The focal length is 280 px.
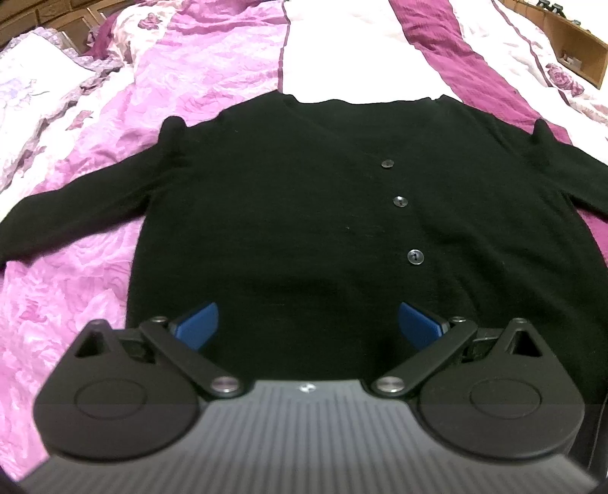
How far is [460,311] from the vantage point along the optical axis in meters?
0.168

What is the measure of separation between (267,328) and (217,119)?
280 mm

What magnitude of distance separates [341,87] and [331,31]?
0.321 metres

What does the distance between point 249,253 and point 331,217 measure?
69 millimetres

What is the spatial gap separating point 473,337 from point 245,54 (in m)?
0.657

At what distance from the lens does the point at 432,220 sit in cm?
20.9

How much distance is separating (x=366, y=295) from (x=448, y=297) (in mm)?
59

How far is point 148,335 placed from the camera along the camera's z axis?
0.251ft

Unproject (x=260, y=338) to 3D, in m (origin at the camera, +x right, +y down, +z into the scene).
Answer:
(-0.030, 0.066, 0.170)

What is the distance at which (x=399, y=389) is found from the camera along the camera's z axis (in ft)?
0.188

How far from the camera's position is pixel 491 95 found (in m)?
0.367

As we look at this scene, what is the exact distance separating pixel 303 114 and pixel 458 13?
23.83 inches

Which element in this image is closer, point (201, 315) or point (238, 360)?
point (201, 315)

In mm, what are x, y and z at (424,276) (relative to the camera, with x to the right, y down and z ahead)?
(80, 29, 182)

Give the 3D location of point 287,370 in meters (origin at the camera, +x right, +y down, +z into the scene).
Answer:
(-0.013, 0.083, 0.158)

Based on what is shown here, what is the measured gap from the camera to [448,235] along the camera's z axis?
0.660ft

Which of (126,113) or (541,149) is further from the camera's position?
(126,113)

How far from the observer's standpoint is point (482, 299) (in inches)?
6.86

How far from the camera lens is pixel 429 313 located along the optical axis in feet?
0.360

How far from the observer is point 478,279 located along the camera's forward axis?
182 mm

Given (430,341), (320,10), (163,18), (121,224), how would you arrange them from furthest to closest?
(163,18) → (320,10) → (121,224) → (430,341)

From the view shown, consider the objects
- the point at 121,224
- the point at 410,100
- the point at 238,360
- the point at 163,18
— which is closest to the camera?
the point at 238,360
